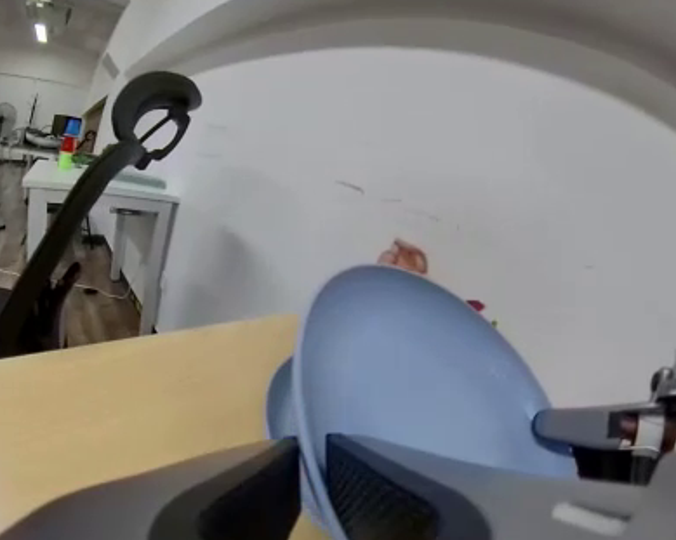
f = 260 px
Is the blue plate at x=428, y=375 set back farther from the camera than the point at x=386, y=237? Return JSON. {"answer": false}
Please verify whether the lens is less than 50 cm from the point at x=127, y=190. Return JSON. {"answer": false}
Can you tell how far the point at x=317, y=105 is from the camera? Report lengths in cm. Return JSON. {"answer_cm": 61.7}
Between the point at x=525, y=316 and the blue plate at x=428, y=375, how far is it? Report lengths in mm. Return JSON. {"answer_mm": 311}
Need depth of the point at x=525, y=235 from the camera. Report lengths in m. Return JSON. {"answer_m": 0.390}
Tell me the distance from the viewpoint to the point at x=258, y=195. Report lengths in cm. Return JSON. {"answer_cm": 71.3}
